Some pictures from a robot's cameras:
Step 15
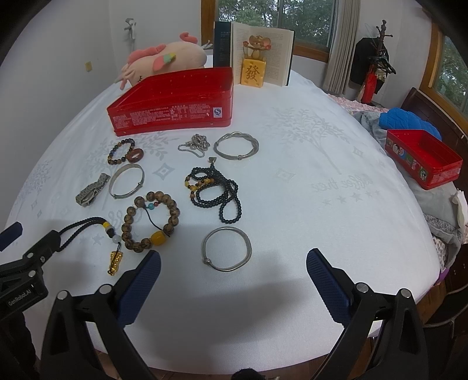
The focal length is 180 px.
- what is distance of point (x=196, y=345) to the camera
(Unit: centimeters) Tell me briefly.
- Close to 11.3 cm.
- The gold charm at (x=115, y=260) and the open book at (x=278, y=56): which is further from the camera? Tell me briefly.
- It's the open book.
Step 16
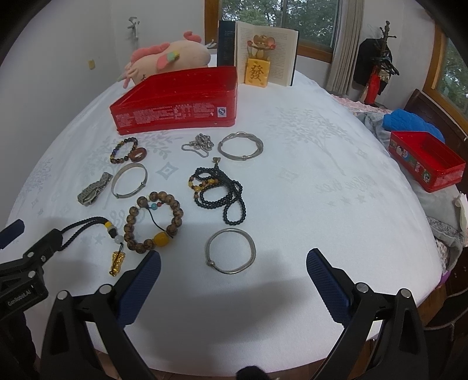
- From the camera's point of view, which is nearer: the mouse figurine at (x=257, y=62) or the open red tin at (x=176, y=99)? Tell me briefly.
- That's the open red tin.
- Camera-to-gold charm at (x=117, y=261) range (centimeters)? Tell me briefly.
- I'd estimate 15.2 cm.
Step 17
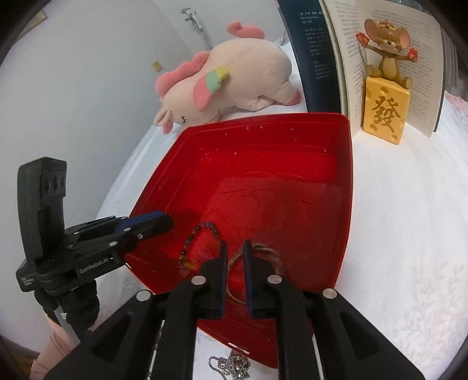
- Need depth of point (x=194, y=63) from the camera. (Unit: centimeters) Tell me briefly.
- Roughly 26.0 cm from the viewpoint.
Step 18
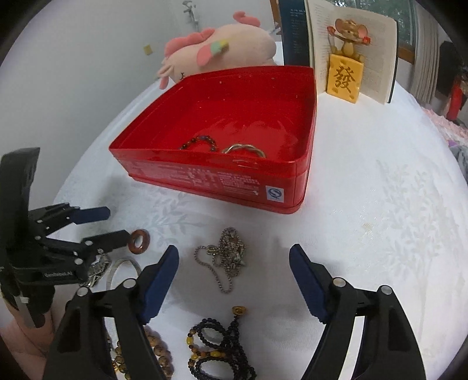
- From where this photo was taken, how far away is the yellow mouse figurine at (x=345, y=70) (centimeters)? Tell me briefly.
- Roughly 21.5 cm.
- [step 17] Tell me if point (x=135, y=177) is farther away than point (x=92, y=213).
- No
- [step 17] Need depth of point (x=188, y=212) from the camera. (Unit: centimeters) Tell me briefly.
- Point (x=188, y=212) sits about 26.9 cm away.
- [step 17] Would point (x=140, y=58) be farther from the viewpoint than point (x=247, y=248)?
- Yes
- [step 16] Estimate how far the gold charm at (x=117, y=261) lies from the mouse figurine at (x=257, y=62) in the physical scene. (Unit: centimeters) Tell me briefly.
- About 56.7 cm.
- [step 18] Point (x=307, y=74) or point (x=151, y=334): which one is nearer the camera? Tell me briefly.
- Point (x=151, y=334), by the look of it.
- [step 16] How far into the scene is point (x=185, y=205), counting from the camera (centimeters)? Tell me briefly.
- I'd estimate 19.9 cm.
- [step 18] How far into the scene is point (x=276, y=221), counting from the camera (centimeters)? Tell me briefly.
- That's 16.1 cm.
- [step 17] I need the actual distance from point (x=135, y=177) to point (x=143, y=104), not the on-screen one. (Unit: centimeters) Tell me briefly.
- That's roughly 100.2 cm.
